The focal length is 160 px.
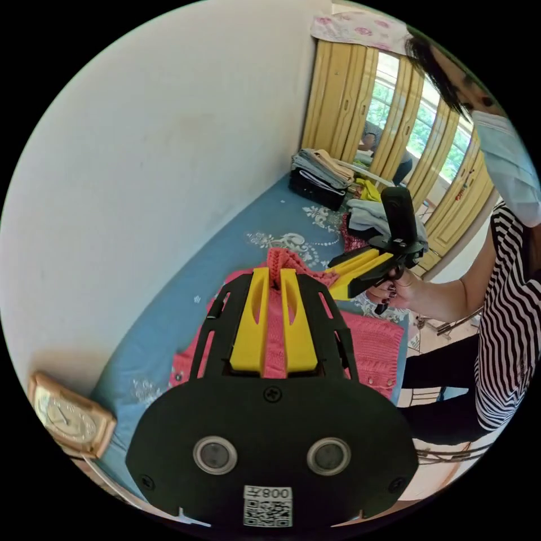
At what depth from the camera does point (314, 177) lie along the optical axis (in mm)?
867

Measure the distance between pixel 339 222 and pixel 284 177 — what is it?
64.2 centimetres

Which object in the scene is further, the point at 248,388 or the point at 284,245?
the point at 284,245

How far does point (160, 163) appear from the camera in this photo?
0.314 meters

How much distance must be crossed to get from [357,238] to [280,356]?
0.569 m

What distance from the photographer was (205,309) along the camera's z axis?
512mm

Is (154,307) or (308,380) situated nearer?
(308,380)

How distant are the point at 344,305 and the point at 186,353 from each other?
1.944ft

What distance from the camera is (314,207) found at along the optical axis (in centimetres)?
95.3

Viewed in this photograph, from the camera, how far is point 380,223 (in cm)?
51.9

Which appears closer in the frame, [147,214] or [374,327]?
[147,214]

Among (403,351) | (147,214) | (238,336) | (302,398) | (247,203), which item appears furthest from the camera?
(247,203)

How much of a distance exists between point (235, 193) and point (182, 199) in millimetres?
332

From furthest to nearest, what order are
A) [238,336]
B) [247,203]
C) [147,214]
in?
[247,203], [147,214], [238,336]

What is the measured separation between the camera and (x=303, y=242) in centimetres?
75.5

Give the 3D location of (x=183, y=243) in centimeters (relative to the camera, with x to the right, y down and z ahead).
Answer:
(-35.8, -12.9, 56.6)

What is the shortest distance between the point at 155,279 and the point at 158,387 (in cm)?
37.8

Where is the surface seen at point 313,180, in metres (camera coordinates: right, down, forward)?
(0.253, -0.604, 0.882)

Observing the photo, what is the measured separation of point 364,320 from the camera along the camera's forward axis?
53.7 centimetres

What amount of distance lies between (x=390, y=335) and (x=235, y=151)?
3.384 ft

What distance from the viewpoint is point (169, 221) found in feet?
1.503

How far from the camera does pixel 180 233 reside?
528mm

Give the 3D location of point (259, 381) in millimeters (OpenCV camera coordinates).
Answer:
(-5, 40, 51)
